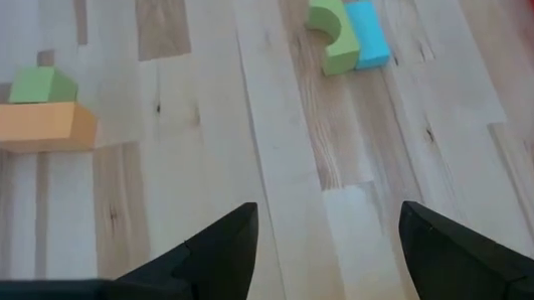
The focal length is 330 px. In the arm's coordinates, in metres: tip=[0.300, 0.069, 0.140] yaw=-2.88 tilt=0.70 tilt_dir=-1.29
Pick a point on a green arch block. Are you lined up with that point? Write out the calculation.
Green arch block: pixel (332, 33)
Going straight down, the gripper lands at: (315, 250)
Error right in the picture ≈ 0.017 m
Error up in the picture ≈ 0.188 m
Picture right, in the arm's axes = (cos(yaw), sin(yaw)) = (cos(-2.88), sin(-2.88)) = (-0.966, -0.259)
Picture up, in the arm's axes = (-sin(yaw), cos(yaw)) = (0.259, -0.966)
Move = error right × picture right + error up × picture up = 0.017 × (-0.966, -0.259) + 0.188 × (0.259, -0.966) = (0.032, -0.186) m
Goal = tip + move = (0.300, 0.069) + (0.032, -0.186) = (0.332, -0.117) m
Distance to move = √(0.032² + (-0.186)²) = 0.189 m
Lined up (within 0.02 m)? 0.189 ≥ 0.02, so no
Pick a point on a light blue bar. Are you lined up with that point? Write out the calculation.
Light blue bar: pixel (365, 33)
Going straight down, the gripper lands at: (315, 250)
Error right in the picture ≈ 0.046 m
Error up in the picture ≈ 0.182 m
Picture right, in the arm's axes = (cos(yaw), sin(yaw)) = (cos(-2.88), sin(-2.88)) = (-0.966, -0.259)
Picture up, in the arm's axes = (-sin(yaw), cos(yaw)) = (0.259, -0.966)
Move = error right × picture right + error up × picture up = 0.046 × (-0.966, -0.259) + 0.182 × (0.259, -0.966) = (0.003, -0.188) m
Goal = tip + move = (0.300, 0.069) + (0.003, -0.188) = (0.303, -0.119) m
Distance to move = √(0.003² + (-0.188)²) = 0.188 m
Lined up (within 0.02 m)? 0.188 ≥ 0.02, so no
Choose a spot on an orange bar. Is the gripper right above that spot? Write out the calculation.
Orange bar: pixel (39, 127)
Going straight down, the gripper lands at: (315, 250)
Error right in the picture ≈ -0.203 m
Error up in the picture ≈ 0.083 m
Picture right, in the arm's axes = (cos(yaw), sin(yaw)) = (cos(-2.88), sin(-2.88)) = (-0.966, -0.259)
Picture up, in the arm's axes = (-sin(yaw), cos(yaw)) = (0.259, -0.966)
Move = error right × picture right + error up × picture up = -0.203 × (-0.966, -0.259) + 0.083 × (0.259, -0.966) = (0.218, -0.028) m
Goal = tip + move = (0.300, 0.069) + (0.218, -0.028) = (0.518, 0.041) m
Distance to move = √(0.218² + (-0.028)²) = 0.220 m
Lined up (within 0.02 m)? 0.220 ≥ 0.02, so no
